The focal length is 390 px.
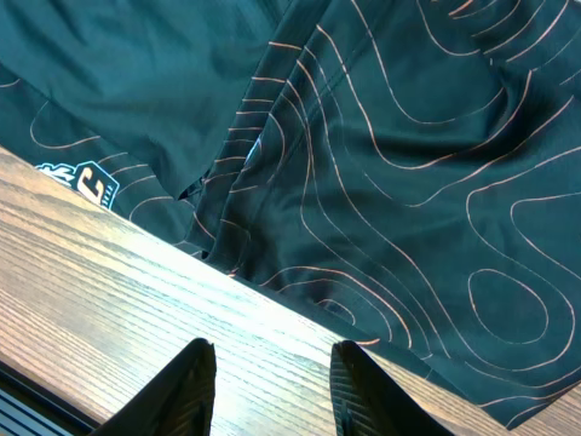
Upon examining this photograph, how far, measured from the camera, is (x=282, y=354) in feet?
0.833

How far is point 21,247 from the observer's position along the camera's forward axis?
27.5 centimetres

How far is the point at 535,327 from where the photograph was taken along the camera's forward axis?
0.633 feet

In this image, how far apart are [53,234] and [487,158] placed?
10.50 inches

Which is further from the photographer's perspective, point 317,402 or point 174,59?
point 317,402

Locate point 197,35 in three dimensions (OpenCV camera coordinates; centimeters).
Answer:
(-4.4, -8.5, 18.1)

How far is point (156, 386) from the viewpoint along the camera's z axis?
0.067 meters

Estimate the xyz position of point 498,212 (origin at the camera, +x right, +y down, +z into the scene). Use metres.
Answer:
(0.093, -0.002, 0.181)

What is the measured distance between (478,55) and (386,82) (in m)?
0.037

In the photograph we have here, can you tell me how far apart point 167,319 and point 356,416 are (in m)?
0.220

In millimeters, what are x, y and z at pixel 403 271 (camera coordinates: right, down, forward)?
(56, 27, 199)

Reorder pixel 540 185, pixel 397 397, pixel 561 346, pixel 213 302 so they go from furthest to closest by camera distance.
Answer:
pixel 213 302 → pixel 561 346 → pixel 540 185 → pixel 397 397

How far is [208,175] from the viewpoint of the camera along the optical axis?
0.634 ft

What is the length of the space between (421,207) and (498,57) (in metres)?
0.069

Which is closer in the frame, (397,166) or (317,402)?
(397,166)

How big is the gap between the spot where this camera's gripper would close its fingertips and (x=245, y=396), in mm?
206

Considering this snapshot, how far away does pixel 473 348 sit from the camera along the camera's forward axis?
20.3 cm

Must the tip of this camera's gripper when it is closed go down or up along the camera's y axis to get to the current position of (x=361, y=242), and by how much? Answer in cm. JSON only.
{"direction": "up", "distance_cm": 2.2}

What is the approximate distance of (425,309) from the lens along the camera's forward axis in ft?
0.664

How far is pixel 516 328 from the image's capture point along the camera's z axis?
0.641ft

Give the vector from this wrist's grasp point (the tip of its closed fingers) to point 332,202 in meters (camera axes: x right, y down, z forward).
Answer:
(0.026, -0.042, 0.105)

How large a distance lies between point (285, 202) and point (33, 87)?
0.517 ft

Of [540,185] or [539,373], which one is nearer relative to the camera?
[540,185]

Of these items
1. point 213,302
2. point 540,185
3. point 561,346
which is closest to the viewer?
point 540,185

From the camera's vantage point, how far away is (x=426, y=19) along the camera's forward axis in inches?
6.34

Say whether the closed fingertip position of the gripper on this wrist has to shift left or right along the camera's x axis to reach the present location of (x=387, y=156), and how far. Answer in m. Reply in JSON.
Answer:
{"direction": "right", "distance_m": 0.050}
